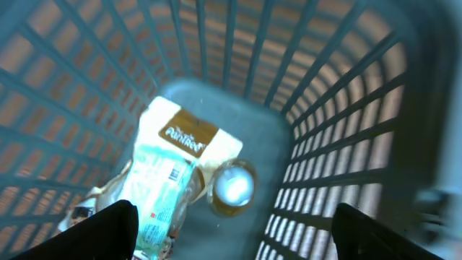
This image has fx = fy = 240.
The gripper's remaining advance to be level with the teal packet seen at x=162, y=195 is 16 centimeters.
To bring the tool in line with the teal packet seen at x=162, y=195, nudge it left.
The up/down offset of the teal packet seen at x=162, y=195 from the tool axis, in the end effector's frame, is 13 centimeters down.
